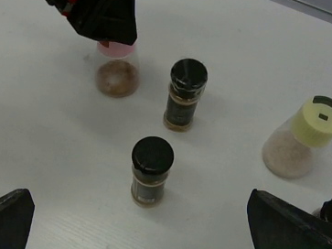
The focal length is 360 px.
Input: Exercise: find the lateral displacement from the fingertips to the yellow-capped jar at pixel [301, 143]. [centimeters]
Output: 17.6cm right.
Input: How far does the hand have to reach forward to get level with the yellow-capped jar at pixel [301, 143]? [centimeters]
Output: 17.7cm.
